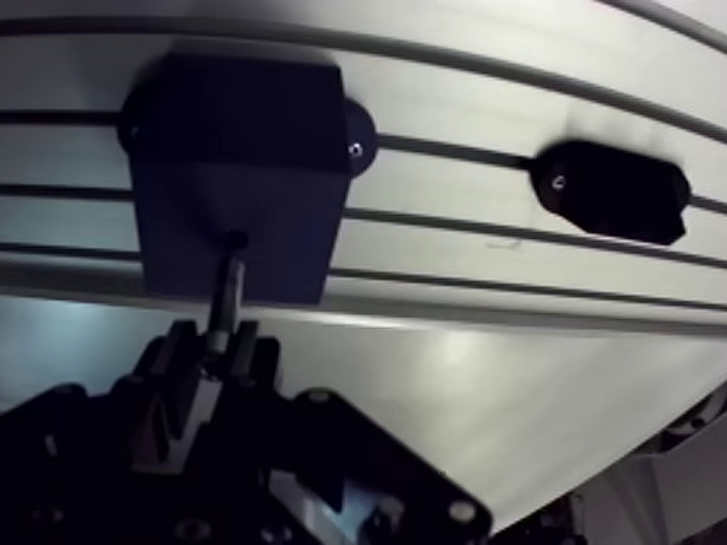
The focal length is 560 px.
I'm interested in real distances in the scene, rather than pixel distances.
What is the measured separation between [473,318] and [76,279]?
0.258 metres

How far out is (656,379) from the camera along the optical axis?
460 mm

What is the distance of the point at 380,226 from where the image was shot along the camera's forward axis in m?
0.303

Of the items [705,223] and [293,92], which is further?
[705,223]

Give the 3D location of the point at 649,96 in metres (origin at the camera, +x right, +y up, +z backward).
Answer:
(0.142, 0.087, -0.238)

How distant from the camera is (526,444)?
0.548m

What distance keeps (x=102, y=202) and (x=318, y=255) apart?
138 millimetres

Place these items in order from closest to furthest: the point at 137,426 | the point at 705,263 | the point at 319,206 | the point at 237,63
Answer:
the point at 137,426 → the point at 319,206 → the point at 237,63 → the point at 705,263

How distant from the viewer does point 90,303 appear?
0.317 m

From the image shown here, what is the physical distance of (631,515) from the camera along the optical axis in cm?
221.2

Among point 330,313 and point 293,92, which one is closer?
point 293,92

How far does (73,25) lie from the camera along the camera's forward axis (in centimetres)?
19.4

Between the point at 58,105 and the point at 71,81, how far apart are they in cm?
1.5

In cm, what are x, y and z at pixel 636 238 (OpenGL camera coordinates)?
(14.2, 1.8, -26.4)

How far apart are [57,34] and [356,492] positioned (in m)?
0.211

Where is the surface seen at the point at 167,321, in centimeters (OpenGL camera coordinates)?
(-12.4, -3.1, -33.7)

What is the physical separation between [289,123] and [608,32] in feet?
0.479

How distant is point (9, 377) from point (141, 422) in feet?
1.241

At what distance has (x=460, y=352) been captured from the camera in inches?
15.45

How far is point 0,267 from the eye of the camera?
302 millimetres

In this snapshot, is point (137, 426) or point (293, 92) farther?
point (293, 92)

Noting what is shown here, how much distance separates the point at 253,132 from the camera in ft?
0.609

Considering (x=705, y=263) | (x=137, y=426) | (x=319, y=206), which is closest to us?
(x=137, y=426)
